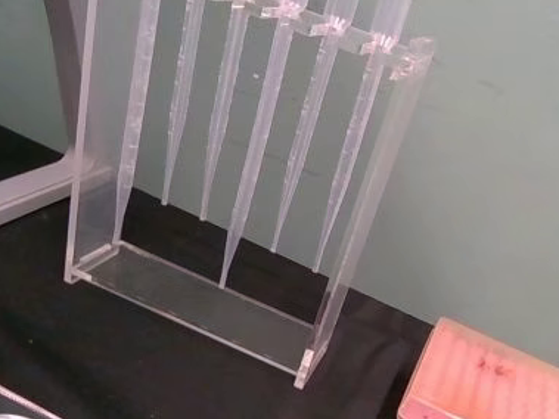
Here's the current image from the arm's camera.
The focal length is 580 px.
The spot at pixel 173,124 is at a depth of 32 cm.
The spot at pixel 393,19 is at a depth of 25 cm.
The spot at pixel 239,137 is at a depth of 78 cm.
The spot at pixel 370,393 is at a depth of 33 cm.
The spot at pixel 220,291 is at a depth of 38 cm.
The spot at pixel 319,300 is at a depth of 40 cm.
